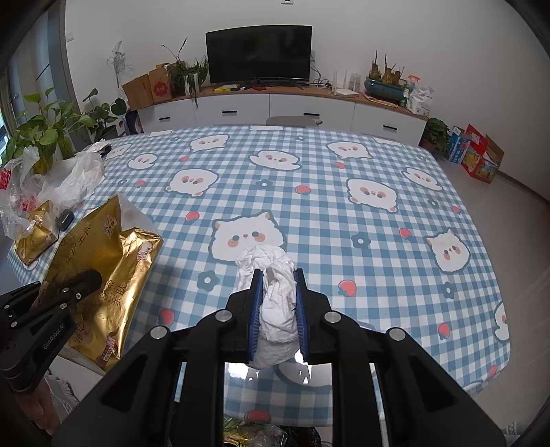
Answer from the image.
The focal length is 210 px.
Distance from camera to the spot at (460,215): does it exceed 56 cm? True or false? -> False
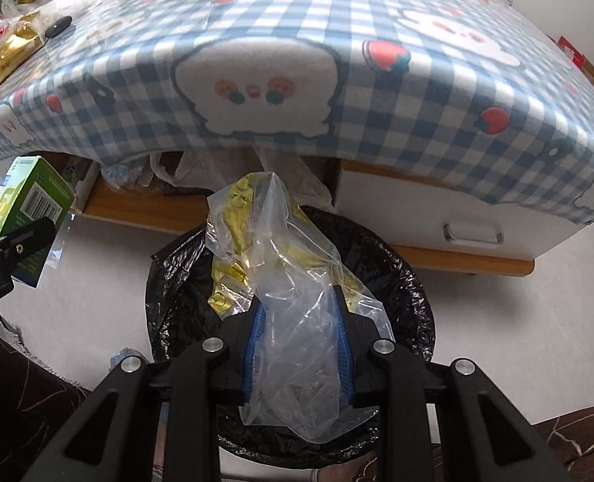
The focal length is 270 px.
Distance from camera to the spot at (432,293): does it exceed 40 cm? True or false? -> True
